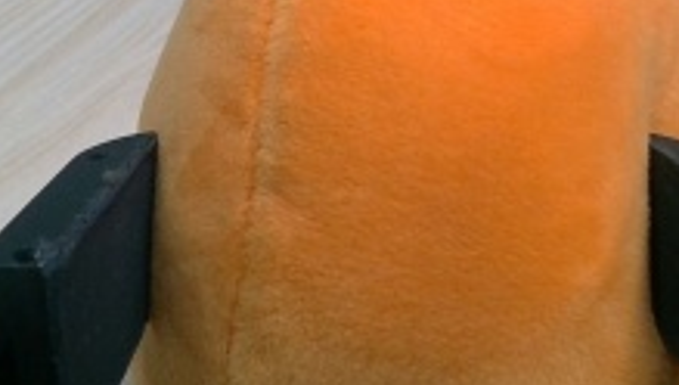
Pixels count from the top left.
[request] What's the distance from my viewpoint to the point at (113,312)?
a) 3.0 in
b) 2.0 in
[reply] a
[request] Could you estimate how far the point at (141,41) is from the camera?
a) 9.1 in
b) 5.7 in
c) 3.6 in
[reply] a
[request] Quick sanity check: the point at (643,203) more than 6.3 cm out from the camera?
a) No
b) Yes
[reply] b
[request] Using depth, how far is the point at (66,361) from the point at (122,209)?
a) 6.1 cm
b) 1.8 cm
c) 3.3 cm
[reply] b
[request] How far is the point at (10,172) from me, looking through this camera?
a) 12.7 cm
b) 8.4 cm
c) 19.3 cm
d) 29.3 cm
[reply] c
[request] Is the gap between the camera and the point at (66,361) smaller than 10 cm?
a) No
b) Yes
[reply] b
